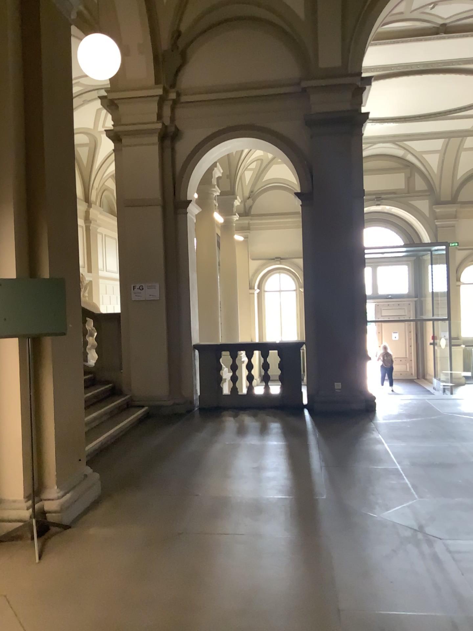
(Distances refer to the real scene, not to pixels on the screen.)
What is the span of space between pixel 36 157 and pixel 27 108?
1.16 feet

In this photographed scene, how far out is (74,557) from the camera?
329 centimetres

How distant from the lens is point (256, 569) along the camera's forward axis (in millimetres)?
3090

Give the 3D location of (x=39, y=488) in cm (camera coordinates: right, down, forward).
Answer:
(-143, 131, 381)

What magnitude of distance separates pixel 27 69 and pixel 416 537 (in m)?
4.25

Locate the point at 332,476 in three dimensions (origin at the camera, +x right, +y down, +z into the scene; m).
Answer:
(0.86, 1.47, 4.62)

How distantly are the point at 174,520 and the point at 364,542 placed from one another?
4.41ft

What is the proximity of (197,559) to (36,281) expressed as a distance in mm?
2130

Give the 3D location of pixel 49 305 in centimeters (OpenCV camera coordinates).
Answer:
(-129, -2, 363)

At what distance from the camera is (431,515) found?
148 inches

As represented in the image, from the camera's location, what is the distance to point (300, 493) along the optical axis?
4.25 m

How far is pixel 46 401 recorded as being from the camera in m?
3.77

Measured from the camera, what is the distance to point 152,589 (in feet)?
9.53

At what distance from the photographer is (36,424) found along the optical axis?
3758 mm

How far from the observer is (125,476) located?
478cm

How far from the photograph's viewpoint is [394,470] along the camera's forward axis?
15.4 feet
